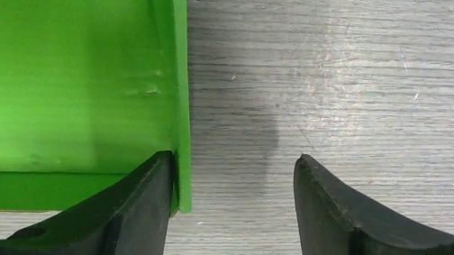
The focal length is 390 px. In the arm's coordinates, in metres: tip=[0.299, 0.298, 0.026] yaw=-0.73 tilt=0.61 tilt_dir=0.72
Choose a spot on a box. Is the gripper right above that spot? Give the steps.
Box: pixel (26, 92)
Spot straight below the gripper: (229, 147)
Offset right in the image ≈ -0.077 m
Offset up in the image ≈ 0.026 m
Image right, in the arm's axes = (cos(yaw), sin(yaw)) = (cos(-0.73), sin(-0.73)) = (0.745, -0.667)
Image up, in the arm's axes = (-sin(yaw), cos(yaw)) = (0.667, 0.745)
Move = offset right · image right + offset up · image up = -0.077 · (0.745, -0.667) + 0.026 · (0.667, 0.745) = (-0.040, 0.071) m
Target = tip + move = (0.299, 0.298) + (-0.040, 0.071) = (0.259, 0.369) m
Distance to move = √((-0.040)² + 0.071²) = 0.081 m
Lined up (within 0.02 m)? 0.081 ≥ 0.02, so no
